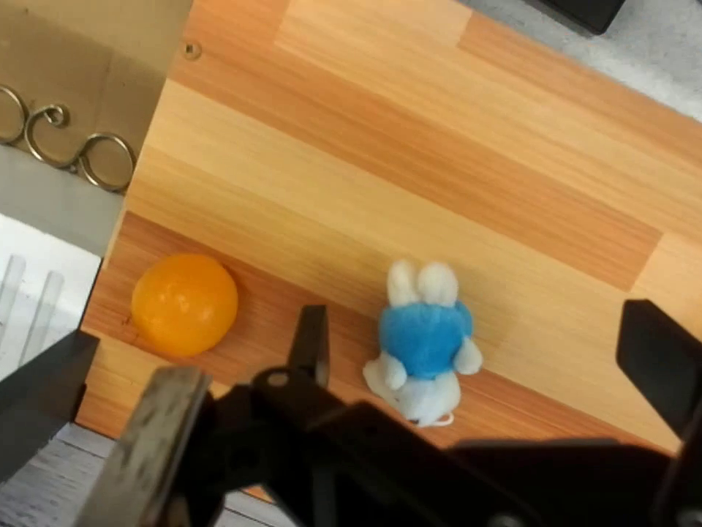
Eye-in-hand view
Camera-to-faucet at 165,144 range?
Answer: faucet not visible
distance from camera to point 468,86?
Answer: 230 mm
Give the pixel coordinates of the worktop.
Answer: 542,208
